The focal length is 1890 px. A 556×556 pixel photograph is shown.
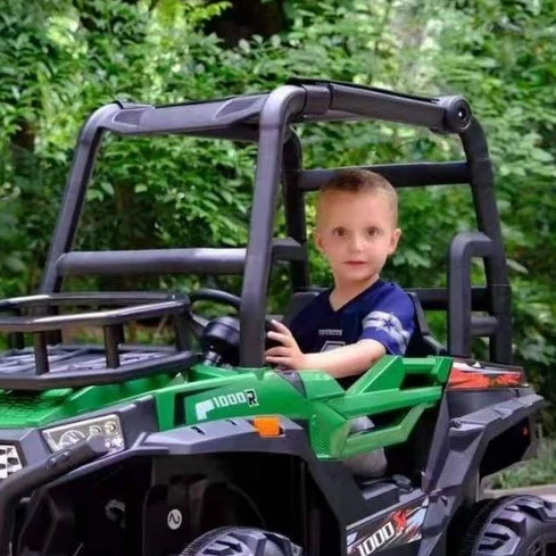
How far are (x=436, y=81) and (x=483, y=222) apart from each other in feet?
23.0

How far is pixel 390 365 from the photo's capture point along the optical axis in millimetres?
5672

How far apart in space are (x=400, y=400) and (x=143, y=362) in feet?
3.00

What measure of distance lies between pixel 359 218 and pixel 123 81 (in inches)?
281

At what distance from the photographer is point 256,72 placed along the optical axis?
12856 mm

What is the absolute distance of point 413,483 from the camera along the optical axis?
19.3 ft

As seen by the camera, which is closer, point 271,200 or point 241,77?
point 271,200

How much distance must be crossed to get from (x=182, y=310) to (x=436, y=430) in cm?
104

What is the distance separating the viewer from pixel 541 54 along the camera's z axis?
14.2 metres

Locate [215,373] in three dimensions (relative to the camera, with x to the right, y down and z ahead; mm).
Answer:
(-174, 266, 5268)

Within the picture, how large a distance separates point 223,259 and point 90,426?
0.70 meters

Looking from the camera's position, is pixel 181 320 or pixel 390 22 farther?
pixel 390 22

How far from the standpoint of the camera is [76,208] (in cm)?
600

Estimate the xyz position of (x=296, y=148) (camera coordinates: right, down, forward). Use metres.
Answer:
(0.06, -0.46, 6.78)

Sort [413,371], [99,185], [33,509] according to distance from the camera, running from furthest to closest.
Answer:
[99,185] → [413,371] → [33,509]

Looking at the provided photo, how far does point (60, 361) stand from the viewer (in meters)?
5.38

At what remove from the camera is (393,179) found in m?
6.68

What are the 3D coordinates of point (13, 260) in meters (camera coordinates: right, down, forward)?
(-1.80, -0.12, 12.83)

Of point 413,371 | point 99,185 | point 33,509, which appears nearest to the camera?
point 33,509

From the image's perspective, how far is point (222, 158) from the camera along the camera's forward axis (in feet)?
40.4

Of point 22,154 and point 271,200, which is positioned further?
point 22,154

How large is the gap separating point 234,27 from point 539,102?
8.21ft

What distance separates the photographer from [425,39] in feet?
45.3
